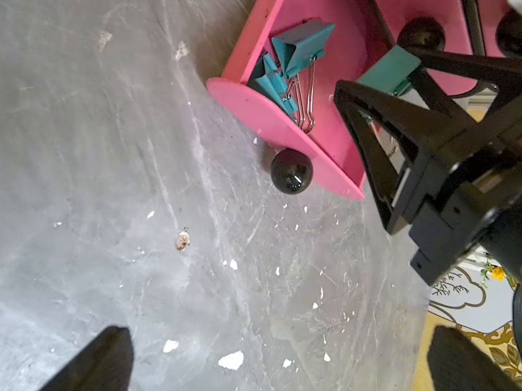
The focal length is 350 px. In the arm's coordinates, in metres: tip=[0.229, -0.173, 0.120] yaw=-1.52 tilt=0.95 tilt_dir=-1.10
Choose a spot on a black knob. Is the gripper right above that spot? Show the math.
Black knob: at (292, 171)
Going straight down, the gripper lands at: (81, 241)
Gap right in the picture ≈ 0.124 m
Gap up in the picture ≈ 0.017 m
Picture right, in the arm's axes = (cos(yaw), sin(yaw)) = (cos(-1.52), sin(-1.52)) = (0.051, -0.999)
Picture up, in the arm's axes = (-sin(yaw), cos(yaw)) = (0.999, 0.051)
Move = gap right × picture right + gap up × picture up = 0.124 × (0.051, -0.999) + 0.017 × (0.999, 0.051) = (0.023, -0.123) m
Target = tip + move = (0.229, -0.173) + (0.023, -0.123) = (0.252, -0.296) m
Length of the move = √(0.023² + (-0.123)²) = 0.125 m
Lined up (within 0.02 m)? 0.125 ≥ 0.02, so no
